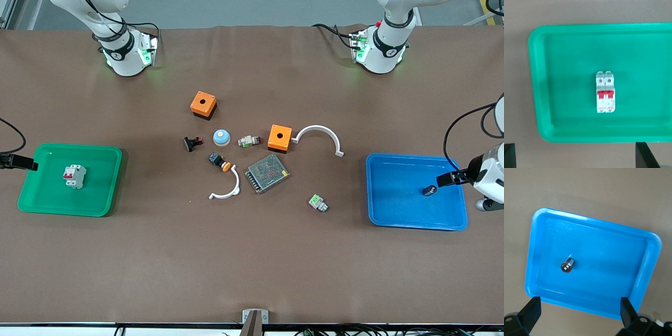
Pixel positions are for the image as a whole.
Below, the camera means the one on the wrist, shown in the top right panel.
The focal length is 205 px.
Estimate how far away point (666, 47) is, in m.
0.425
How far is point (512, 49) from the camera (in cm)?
43.6
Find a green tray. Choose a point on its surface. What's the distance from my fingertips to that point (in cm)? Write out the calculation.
Where the fingertips would meet: at (575, 146), depth ~ 16.4 cm
Green tray: at (561, 77), depth ~ 45.1 cm
Ahead = object depth - fingertip depth = 45.1 - 16.4 = 28.7 cm
Right of the fingertips ~ -5.0 cm
Down from the fingertips ~ -4.8 cm
Distance = sqrt(ahead**2 + right**2 + down**2) = sqrt(28.7**2 + (-5.0)**2 + (-4.8)**2) = 29.5 cm
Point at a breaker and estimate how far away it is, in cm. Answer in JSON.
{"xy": [604, 92], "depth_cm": 38.5}
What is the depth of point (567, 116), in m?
0.478
